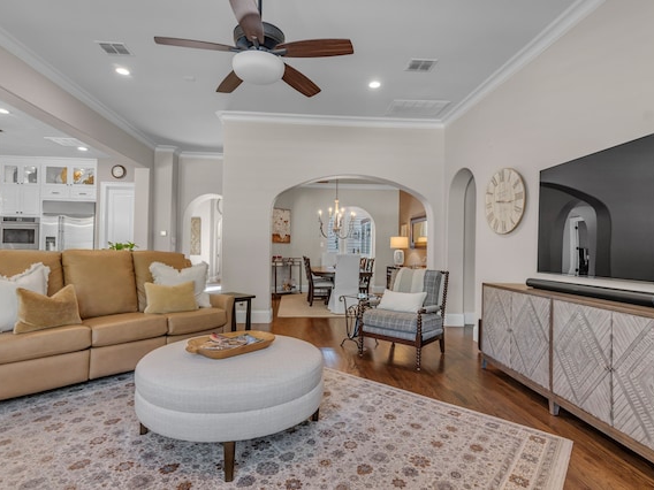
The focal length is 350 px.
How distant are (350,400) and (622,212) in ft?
7.61

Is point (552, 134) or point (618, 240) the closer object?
point (618, 240)

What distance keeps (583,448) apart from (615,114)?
2.31m

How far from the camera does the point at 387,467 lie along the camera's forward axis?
1.91 metres

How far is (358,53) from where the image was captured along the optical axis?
3.65 metres

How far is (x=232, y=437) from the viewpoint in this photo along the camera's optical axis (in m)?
1.80

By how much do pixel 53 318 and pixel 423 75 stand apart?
436 cm

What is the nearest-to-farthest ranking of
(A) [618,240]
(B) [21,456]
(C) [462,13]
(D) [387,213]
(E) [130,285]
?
(B) [21,456], (A) [618,240], (C) [462,13], (E) [130,285], (D) [387,213]

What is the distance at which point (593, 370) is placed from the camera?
2.24 meters

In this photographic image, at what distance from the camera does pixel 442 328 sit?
3961 mm

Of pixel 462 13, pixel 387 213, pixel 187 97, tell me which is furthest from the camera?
pixel 387 213

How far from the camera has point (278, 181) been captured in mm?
5450

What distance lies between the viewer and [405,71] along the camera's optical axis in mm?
4023

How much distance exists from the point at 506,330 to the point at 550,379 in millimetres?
613

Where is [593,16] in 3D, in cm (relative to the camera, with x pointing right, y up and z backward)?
(211, 182, -286)

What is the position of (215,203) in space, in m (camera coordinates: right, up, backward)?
(-3.42, 1.29, -10.81)

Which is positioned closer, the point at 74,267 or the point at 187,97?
the point at 74,267

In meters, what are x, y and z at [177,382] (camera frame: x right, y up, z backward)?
(-0.79, -0.73, -1.86)

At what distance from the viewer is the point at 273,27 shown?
8.19ft

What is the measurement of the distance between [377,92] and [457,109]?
4.22 feet

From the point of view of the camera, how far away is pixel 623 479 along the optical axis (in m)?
1.87

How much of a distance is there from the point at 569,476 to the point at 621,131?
2314 millimetres

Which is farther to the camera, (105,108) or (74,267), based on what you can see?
(105,108)
